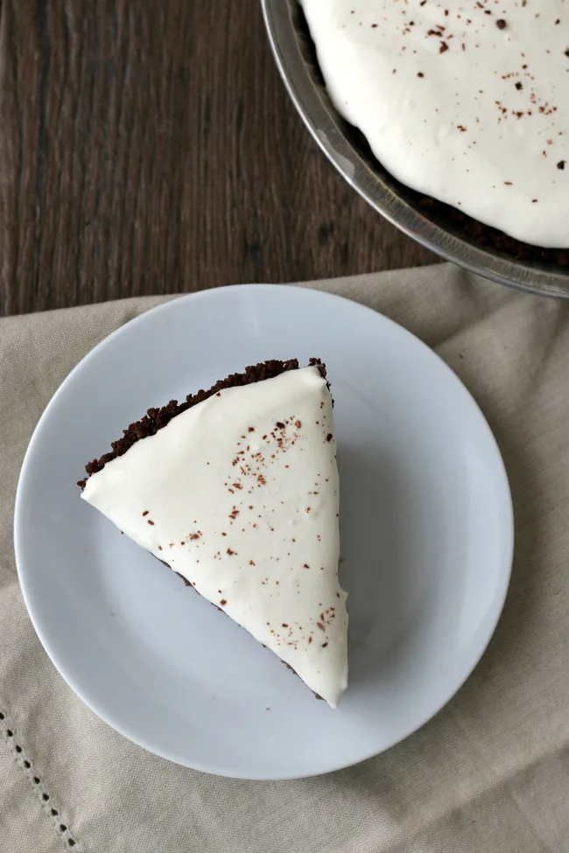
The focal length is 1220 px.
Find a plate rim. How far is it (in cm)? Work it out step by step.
Pixel: (28, 475)
Endpoints: (17, 566), (508, 489)
Size in the image = √((508 − 17)² + (566 − 489)²) = 497 px
Physical size ≈ 18.5 cm
Depth = focal length × physical size ÷ size in the image = 1220 × 18.5 ÷ 497 = 45.4 cm
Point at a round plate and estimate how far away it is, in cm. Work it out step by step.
Pixel: (382, 534)
Endpoints: (39, 632), (498, 453)
Size in the image = √((498 − 39)² + (632 − 453)²) = 493 px
Physical size ≈ 18.7 cm
Depth = focal length × physical size ÷ size in the image = 1220 × 18.7 ÷ 493 = 46.3 cm
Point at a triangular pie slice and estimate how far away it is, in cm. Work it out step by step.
Pixel: (244, 509)
Endpoints: (186, 399), (339, 698)
Size in the image = √((339 − 186)² + (698 − 399)²) = 336 px
Physical size ≈ 11.9 cm
Depth = focal length × physical size ÷ size in the image = 1220 × 11.9 ÷ 336 = 43.2 cm
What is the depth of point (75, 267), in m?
0.484
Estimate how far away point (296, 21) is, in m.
0.398
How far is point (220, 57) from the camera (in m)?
0.485
